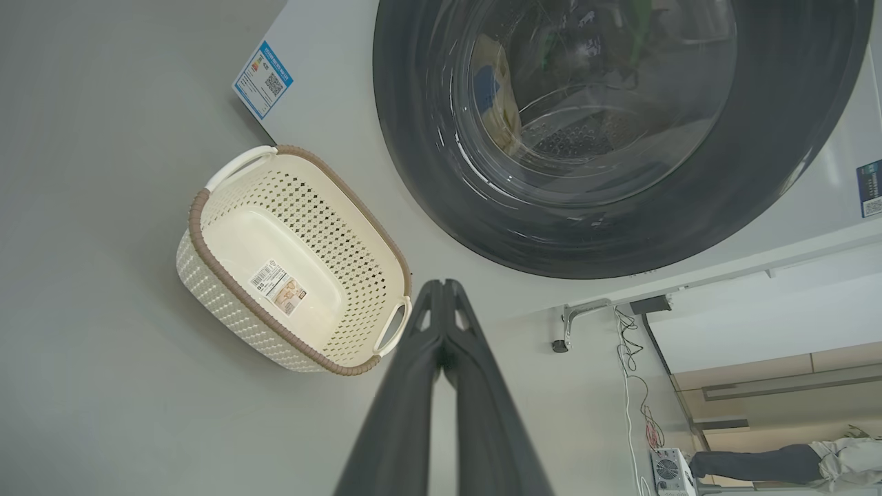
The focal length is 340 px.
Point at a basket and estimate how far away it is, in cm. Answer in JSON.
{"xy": [207, 269], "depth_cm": 33.7}
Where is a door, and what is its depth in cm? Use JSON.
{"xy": [428, 171], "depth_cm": 46.0}
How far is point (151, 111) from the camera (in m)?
0.466
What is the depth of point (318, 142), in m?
0.544
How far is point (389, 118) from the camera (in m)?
0.442
